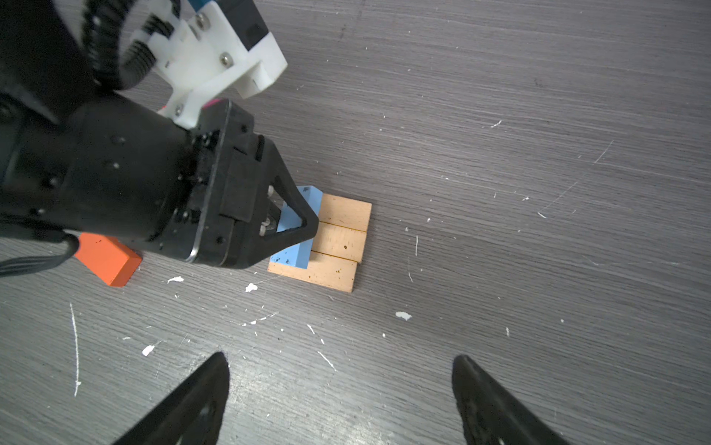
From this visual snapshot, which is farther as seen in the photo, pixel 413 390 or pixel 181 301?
pixel 181 301

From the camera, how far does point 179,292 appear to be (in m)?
0.232

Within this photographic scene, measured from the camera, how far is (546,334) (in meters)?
0.195

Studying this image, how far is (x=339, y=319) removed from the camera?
21.2cm

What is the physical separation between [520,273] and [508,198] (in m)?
0.062

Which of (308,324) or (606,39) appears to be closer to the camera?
(308,324)

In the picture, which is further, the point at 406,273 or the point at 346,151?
the point at 346,151

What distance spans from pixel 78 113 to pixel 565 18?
1.317ft

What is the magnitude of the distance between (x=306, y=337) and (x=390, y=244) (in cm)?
10.4

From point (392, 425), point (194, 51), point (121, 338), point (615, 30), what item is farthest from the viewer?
point (615, 30)

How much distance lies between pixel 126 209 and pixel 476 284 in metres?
0.233

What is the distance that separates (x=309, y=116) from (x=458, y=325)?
23.2 cm

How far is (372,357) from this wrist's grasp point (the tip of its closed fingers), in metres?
0.124

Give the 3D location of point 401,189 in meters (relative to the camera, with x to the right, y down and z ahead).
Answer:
(0.057, -0.030, 0.233)

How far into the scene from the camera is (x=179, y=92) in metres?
0.127

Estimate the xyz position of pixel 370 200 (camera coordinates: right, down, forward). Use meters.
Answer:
(0.027, -0.021, 0.234)

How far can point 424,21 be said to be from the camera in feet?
0.901

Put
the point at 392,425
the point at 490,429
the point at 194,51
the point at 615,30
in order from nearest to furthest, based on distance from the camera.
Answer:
1. the point at 490,429
2. the point at 194,51
3. the point at 392,425
4. the point at 615,30

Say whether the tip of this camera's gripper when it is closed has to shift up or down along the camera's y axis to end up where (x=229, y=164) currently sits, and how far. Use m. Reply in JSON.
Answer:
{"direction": "up", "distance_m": 0.074}

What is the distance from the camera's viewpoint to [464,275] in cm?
21.0

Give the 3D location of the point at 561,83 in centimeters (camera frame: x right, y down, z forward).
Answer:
(21.5, -12.7, 24.2)

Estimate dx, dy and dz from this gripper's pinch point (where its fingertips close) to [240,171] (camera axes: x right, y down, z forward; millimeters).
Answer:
(-43, -72, 14)

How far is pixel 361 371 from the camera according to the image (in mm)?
202

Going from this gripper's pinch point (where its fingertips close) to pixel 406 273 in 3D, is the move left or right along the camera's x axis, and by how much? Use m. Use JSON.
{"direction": "right", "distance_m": 0.057}

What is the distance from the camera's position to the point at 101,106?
3.60 inches

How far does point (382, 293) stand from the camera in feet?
0.701

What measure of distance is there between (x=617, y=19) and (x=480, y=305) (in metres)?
0.308
